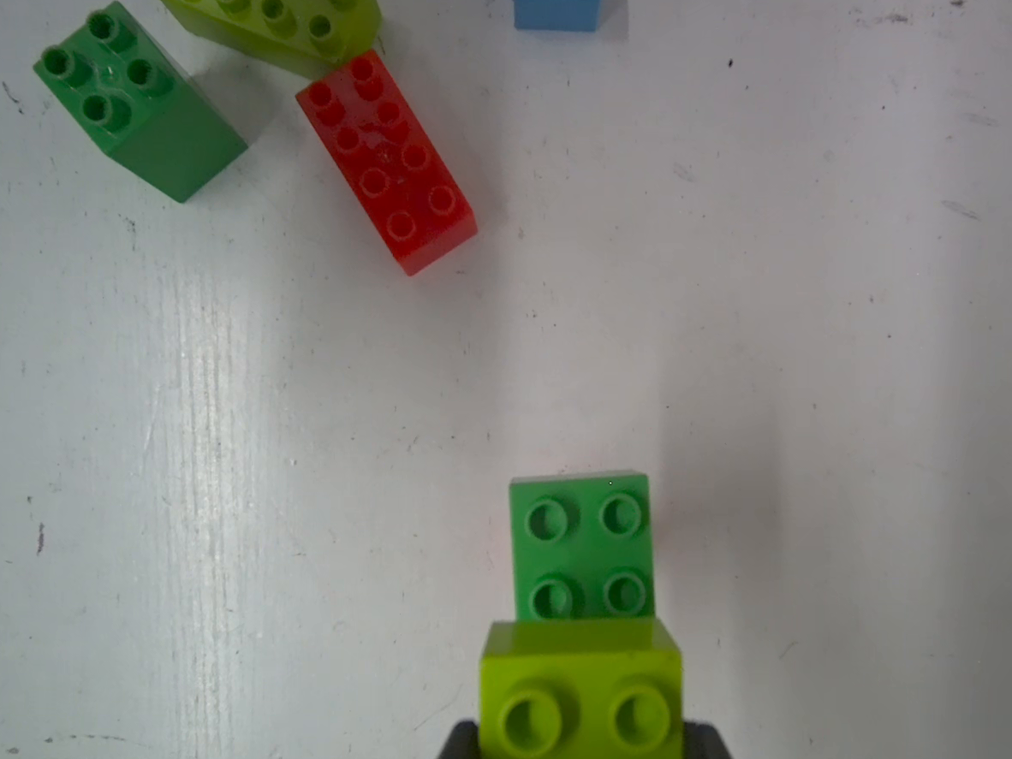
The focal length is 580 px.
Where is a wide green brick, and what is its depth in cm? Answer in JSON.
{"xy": [128, 97], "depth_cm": 17.5}
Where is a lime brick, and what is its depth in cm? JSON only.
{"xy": [580, 684], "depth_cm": 8.3}
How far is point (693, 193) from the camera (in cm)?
23.1
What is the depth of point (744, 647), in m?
0.233
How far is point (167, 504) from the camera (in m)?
0.210
